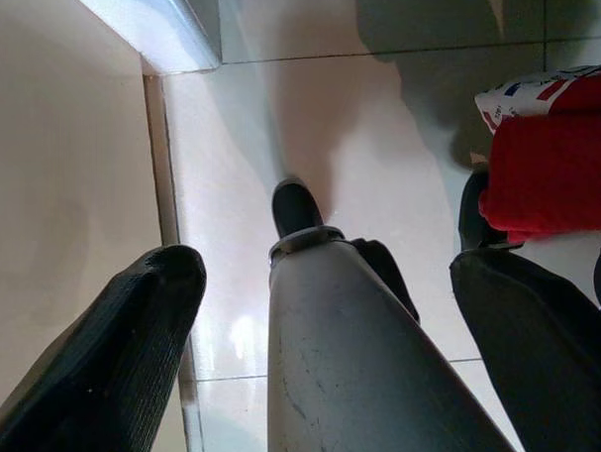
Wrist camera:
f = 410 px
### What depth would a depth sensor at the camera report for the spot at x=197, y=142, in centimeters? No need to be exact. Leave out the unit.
59

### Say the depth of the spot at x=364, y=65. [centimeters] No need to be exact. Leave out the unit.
57

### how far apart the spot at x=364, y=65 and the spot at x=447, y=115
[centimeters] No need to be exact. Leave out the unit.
14

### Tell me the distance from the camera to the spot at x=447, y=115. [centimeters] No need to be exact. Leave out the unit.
59

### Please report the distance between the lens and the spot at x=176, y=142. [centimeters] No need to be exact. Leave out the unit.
59

